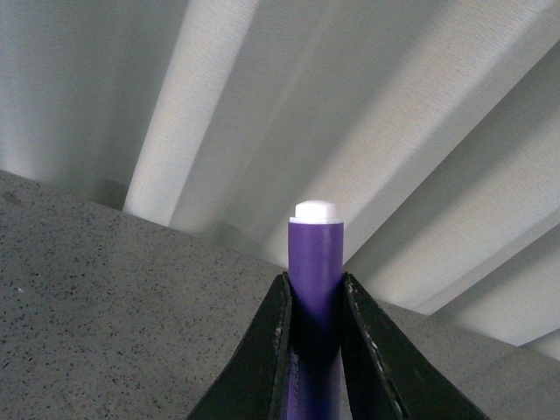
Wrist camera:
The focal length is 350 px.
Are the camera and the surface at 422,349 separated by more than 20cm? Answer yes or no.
yes
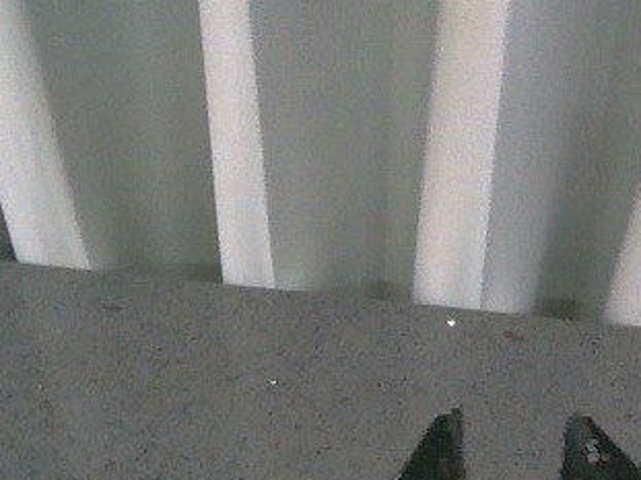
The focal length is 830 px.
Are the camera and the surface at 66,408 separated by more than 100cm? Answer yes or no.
no
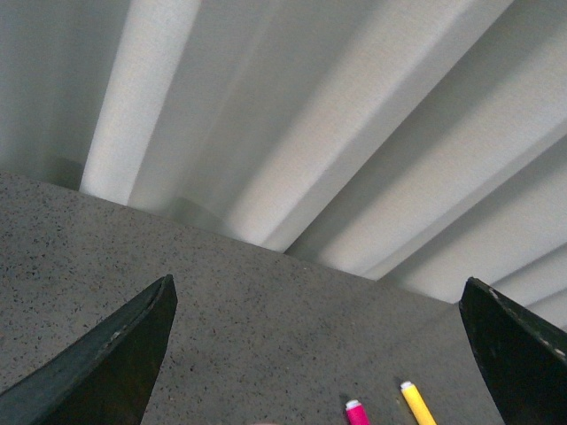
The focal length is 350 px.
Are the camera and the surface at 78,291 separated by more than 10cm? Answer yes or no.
yes
